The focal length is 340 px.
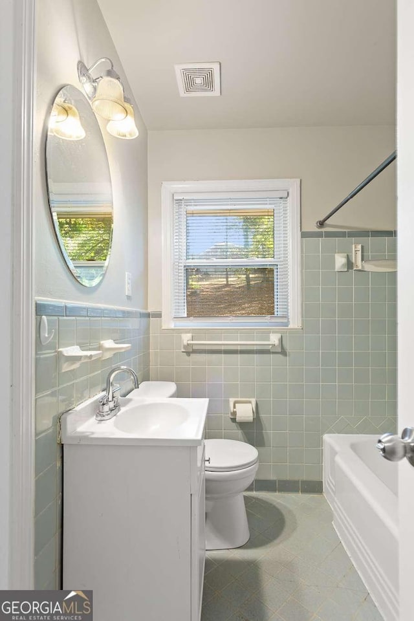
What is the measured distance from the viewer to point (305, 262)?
7.79 ft

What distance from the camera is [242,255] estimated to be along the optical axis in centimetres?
246

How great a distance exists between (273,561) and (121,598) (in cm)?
87

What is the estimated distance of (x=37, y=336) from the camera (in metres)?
0.97

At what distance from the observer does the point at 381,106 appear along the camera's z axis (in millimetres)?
2162

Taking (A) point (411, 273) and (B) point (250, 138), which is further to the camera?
(B) point (250, 138)

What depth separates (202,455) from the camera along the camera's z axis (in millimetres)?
1317

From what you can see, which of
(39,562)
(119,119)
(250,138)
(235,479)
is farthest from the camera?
(250,138)

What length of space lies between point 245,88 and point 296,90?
311 mm

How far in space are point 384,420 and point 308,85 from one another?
219cm

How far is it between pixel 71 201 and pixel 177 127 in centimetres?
152

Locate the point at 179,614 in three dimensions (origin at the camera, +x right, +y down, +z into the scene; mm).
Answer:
(-88, 969, 1086)

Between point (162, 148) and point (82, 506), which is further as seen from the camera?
point (162, 148)

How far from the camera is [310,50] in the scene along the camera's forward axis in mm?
1727

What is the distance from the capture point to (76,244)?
4.08 feet

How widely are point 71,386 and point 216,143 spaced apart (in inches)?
77.8

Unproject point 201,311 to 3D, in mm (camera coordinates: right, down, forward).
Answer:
(-40, 7, 2463)

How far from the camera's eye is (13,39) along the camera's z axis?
88 cm

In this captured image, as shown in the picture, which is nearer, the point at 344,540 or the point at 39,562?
the point at 39,562

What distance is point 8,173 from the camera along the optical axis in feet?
2.86

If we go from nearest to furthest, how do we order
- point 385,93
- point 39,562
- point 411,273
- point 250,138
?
point 411,273, point 39,562, point 385,93, point 250,138

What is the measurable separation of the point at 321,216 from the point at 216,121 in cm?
97

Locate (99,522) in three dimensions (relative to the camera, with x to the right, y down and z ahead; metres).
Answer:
(-0.35, 0.69, 1.11)
